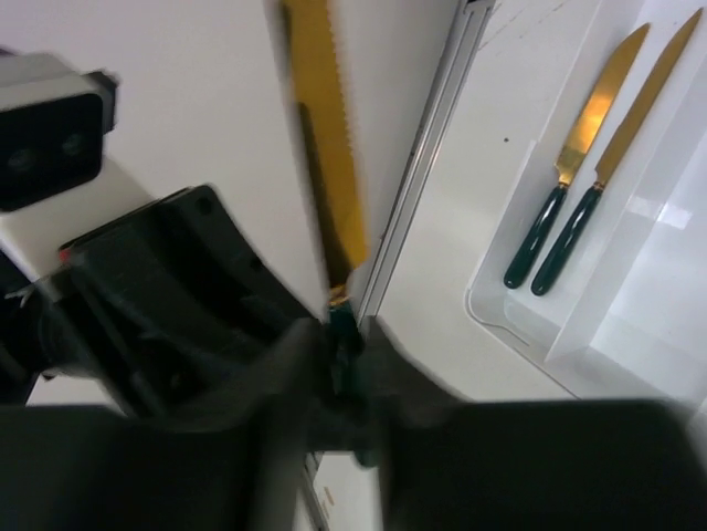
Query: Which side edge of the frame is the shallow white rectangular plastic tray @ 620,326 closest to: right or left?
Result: right
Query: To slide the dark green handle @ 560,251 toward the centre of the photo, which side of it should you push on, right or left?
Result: right
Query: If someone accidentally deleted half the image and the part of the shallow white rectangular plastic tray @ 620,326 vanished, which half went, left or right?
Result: right
